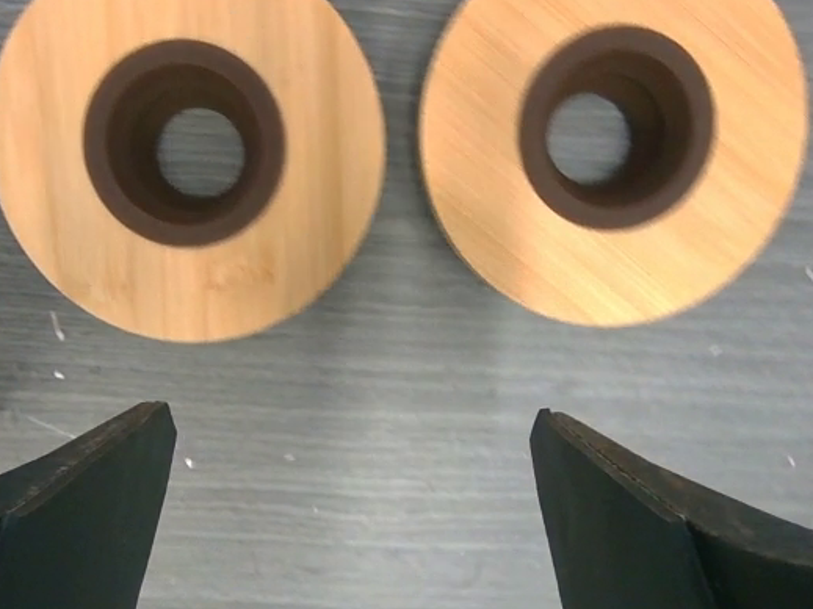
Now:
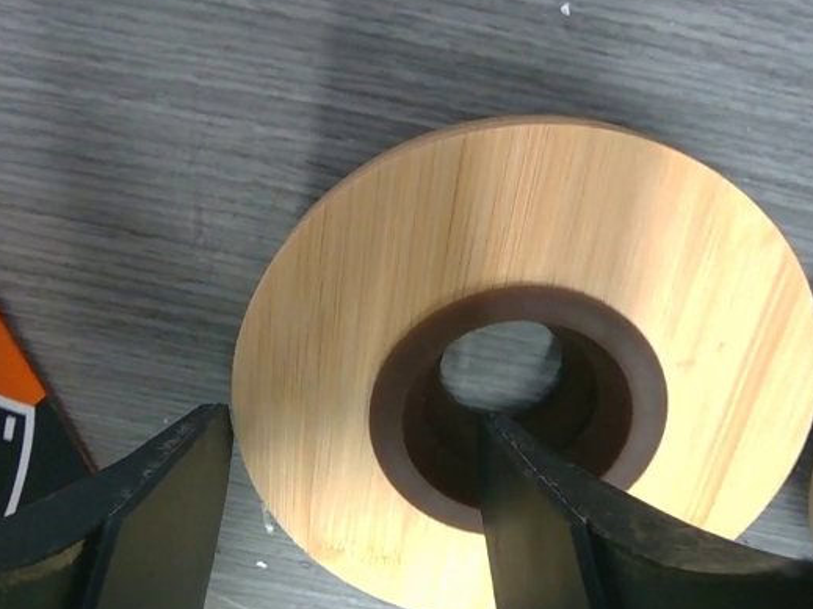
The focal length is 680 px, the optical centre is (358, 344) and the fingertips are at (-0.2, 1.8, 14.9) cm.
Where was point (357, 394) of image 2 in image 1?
[73, 142]
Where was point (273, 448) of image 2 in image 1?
[24, 199]
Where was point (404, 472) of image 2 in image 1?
[118, 200]
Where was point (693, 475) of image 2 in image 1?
[317, 172]
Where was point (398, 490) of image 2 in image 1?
[117, 218]
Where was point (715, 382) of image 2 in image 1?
[306, 94]
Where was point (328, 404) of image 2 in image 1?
[55, 155]
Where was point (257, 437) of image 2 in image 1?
[12, 193]
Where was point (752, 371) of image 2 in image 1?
[327, 81]
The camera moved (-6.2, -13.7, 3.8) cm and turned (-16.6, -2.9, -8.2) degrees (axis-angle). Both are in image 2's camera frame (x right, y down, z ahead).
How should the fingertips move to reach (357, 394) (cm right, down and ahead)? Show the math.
Same point in image 1: (73, 142)
Lens distortion: small
Corrected for the turn = (73, 142) rotated by (16.6, 2.9, 8.2) degrees = (124, -137)
Disparity in y = -137 - 394 = -531 px
Pixels from centre = -137 - 344 = -481 px
Depth = (focal length · move down - pixels from centre · move ahead) / disparity = (680 · (-13.7) - (-481) · 3.8) / (-531) = (-9316 - (-1827.8)) / (-531) = -7488.2 / (-531) = 14.1 cm
Right of the camera = (x - centre x) · depth / focal length = (357 - 358) · 14.1 / 680 = 0.0 cm
Down from the camera = (y - centre y) · depth / focal length = (394 - 344) · 14.1 / 680 = 1.0 cm
From the fingertips = (right, down, depth) - fingertips = (0.0, 1.0, 14.1) - (-0.2, 1.8, 14.9) = (0.2, -0.8, -0.8) cm
Between the fingers? maybe
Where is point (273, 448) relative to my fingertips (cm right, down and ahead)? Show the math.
Same point in image 1: (24, 199)
Lens distortion: small
Corrected for the turn = (24, 199) rotated by (16.6, 2.9, 8.2) degrees = (69, -71)
Disparity in y = -71 - 448 = -519 px
Pixels from centre = -71 - 344 = -415 px
Depth = (focal length · move down - pixels from centre · move ahead) / disparity = (680 · (-13.7) - (-415) · 3.8) / (-519) = (-9316 - (-1577)) / (-519) = -7739 / (-519) = 14.9 cm
Right of the camera = (x - centre x) · depth / focal length = (273 - 358) · 14.9 / 680 = -1.9 cm
Down from the camera = (y - centre y) · depth / focal length = (448 - 344) · 14.9 / 680 = 2.3 cm
From the fingertips = (right, down, depth) - fingertips = (-1.9, 2.3, 14.9) - (-0.2, 1.8, 14.9) = (-1.7, 0.5, 0.0) cm
Between the fingers? yes
